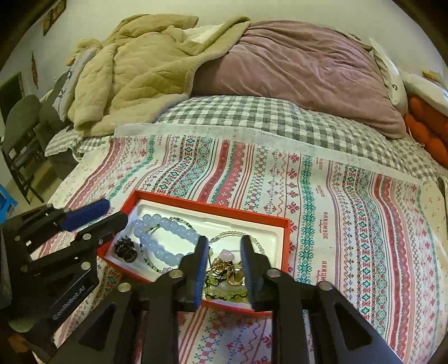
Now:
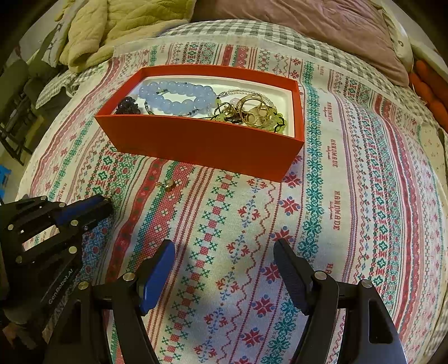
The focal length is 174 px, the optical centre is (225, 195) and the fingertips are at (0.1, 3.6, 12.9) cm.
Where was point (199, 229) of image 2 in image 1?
[198, 348]
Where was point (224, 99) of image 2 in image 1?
[215, 246]
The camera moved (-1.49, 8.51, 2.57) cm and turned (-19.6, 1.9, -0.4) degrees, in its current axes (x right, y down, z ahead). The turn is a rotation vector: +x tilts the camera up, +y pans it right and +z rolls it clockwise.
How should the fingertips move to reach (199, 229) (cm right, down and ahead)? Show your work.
In image 1: (198, 348)
Lens distortion: too large to triangulate
Depth by eye ≈ 13.6 cm
Right of the camera = (x − centre x) × depth ÷ focal length = (199 − 225) × 13.6 ÷ 174 = -2.0 cm
Down from the camera = (y − centre y) × depth ÷ focal length = (229 − 195) × 13.6 ÷ 174 = 2.7 cm
Offset = (right, down, depth) − fingertips = (-2.0, 2.7, 13.6) − (0.1, 3.6, 12.9) = (-2.1, -0.9, 0.7) cm
Would the fingertips close on that exact spot? maybe
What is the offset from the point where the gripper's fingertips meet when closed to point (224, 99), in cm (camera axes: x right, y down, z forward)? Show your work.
In image 1: (215, 246)
Lens distortion: too large to triangulate
Depth by eye ≈ 14.9 cm
Right of the camera ≈ -0.1 cm
Down from the camera ≈ -9.3 cm
Offset = (right, down, depth) − fingertips = (-0.1, -9.3, 14.9) − (0.1, 3.6, 12.9) = (-0.2, -12.9, 2.0) cm
Would the fingertips close on that exact spot? no
